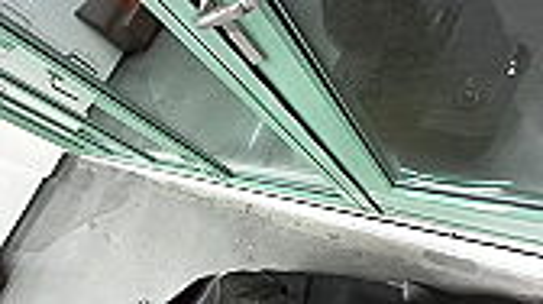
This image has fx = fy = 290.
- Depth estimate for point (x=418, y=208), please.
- approximately 98.6 cm
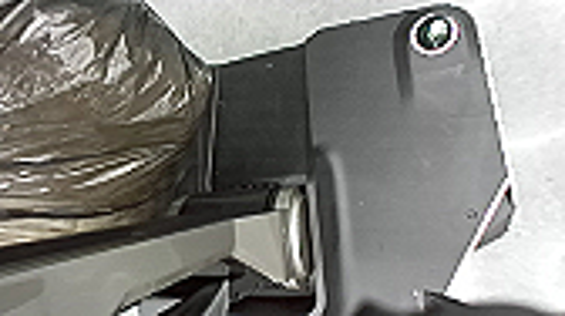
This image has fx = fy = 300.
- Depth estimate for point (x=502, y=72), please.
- approximately 60.3 cm
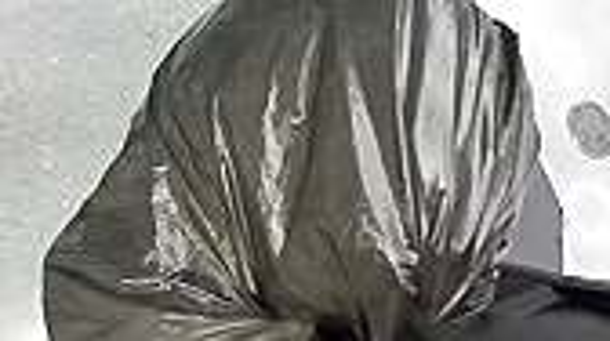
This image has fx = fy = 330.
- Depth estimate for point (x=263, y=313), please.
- approximately 13.1 cm
